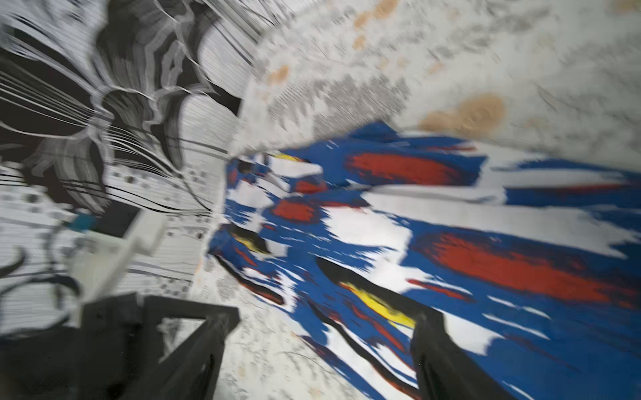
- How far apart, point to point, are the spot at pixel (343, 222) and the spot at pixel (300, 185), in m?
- 0.101 m.
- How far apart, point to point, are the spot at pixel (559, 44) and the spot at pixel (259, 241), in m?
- 0.411 m.
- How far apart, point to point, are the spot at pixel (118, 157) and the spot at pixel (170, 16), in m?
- 0.297 m.
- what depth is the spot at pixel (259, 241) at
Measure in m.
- 0.381 m.
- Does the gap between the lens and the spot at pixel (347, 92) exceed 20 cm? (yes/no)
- Yes.
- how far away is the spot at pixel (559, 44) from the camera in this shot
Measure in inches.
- 7.9 in.
